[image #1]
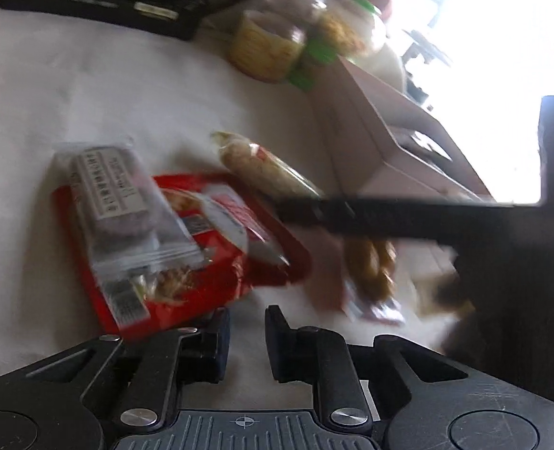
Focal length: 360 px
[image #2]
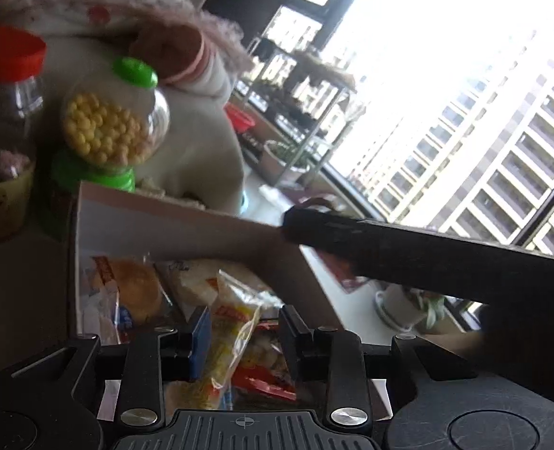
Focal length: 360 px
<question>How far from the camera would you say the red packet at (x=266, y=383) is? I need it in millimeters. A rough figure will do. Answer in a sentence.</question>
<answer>It's about 224 millimetres away.</answer>
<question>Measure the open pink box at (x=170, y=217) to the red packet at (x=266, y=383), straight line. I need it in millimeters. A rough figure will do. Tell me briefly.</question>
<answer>Around 144 millimetres.</answer>
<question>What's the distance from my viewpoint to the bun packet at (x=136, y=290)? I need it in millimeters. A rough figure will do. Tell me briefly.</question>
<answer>Somewhere near 235 millimetres.</answer>
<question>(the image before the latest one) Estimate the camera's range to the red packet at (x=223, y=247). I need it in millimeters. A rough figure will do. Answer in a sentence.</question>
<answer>That's 165 millimetres.</answer>
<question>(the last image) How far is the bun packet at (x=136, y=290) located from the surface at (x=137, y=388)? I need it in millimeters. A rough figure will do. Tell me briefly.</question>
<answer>Around 181 millimetres.</answer>
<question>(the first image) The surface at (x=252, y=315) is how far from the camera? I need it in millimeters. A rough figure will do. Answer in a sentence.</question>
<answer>It's roughly 181 millimetres from the lens.</answer>
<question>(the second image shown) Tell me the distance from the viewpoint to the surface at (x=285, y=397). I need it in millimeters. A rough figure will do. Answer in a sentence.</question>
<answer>The depth is 222 millimetres.</answer>
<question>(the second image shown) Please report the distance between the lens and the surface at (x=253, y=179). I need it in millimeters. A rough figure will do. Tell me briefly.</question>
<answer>Estimated at 2193 millimetres.</answer>
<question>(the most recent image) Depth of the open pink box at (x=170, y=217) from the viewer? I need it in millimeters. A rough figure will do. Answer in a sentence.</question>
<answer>It's 268 millimetres away.</answer>
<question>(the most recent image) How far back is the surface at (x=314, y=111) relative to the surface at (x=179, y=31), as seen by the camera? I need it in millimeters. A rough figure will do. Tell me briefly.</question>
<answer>1962 millimetres more distance.</answer>
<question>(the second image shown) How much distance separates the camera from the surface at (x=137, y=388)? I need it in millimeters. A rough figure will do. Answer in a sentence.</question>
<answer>Its depth is about 68 millimetres.</answer>
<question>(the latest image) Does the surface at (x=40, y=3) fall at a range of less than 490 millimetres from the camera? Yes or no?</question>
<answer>yes</answer>
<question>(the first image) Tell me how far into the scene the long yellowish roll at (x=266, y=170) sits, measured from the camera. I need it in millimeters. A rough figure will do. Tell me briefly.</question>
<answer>Close to 219 millimetres.</answer>
